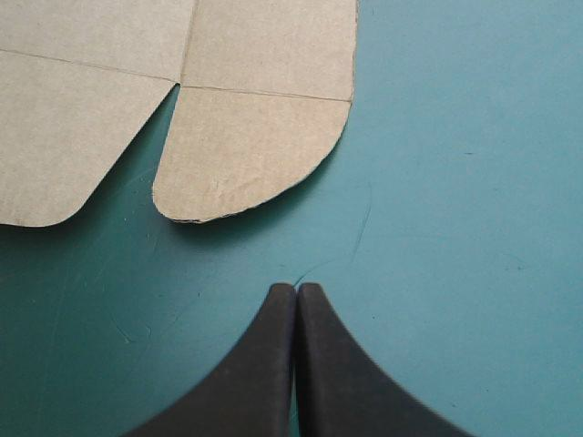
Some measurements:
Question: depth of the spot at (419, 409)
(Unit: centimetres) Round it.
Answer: The spot at (419, 409) sits about 7 centimetres away.

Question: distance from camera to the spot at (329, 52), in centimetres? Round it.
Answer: Looks like 26 centimetres.

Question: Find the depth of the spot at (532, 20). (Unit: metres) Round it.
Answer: Depth: 0.28 metres.

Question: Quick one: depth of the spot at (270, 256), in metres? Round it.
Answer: Roughly 0.22 metres.

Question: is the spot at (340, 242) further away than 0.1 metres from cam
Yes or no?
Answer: Yes.

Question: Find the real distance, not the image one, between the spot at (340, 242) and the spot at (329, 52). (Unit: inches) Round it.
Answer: Around 4 inches.

